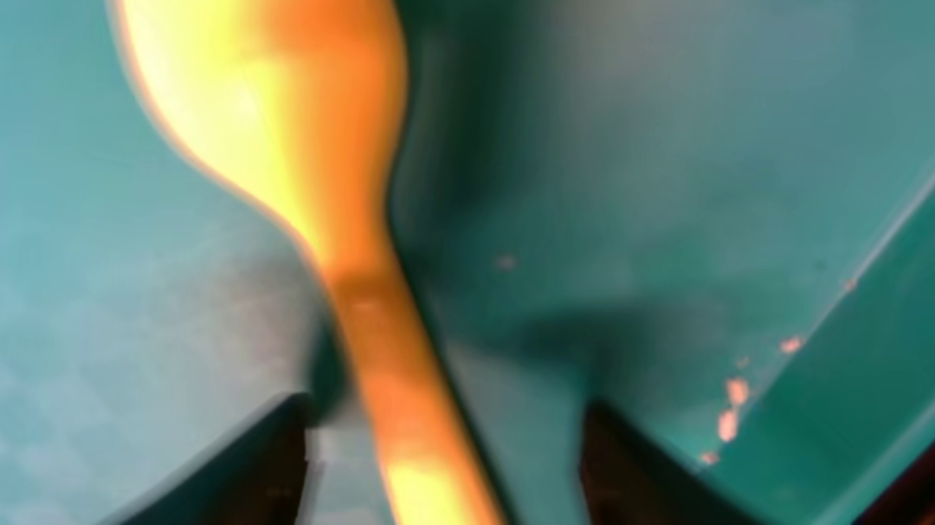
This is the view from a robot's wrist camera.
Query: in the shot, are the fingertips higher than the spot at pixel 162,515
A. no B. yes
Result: B. yes
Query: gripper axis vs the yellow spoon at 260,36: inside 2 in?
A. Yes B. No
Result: B. No
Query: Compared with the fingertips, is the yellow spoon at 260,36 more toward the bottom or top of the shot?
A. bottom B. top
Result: B. top
